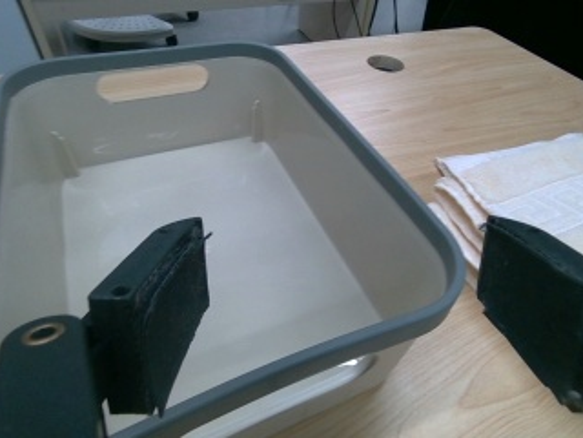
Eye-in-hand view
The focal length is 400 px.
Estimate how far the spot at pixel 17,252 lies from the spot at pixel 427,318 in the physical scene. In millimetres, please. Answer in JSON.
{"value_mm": 192}
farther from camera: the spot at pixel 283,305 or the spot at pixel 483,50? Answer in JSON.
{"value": "spot at pixel 483,50"}
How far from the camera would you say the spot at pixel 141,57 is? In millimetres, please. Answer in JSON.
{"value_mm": 298}
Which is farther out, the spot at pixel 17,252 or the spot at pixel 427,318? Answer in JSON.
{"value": "spot at pixel 17,252"}
